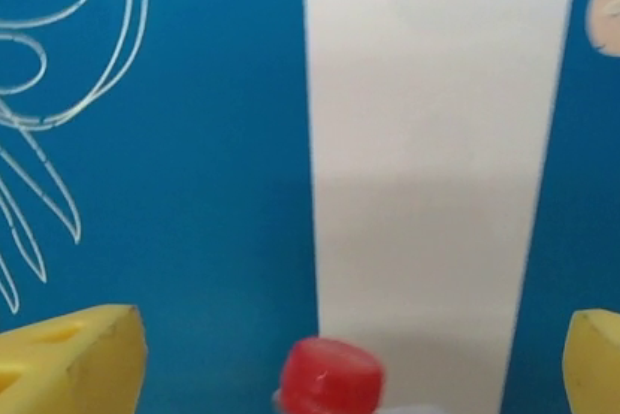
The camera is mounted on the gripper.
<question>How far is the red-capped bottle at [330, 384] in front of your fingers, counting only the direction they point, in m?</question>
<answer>0.044 m.</answer>
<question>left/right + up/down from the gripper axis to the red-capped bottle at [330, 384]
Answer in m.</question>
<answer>Left by 0.006 m, down by 0.066 m.</answer>
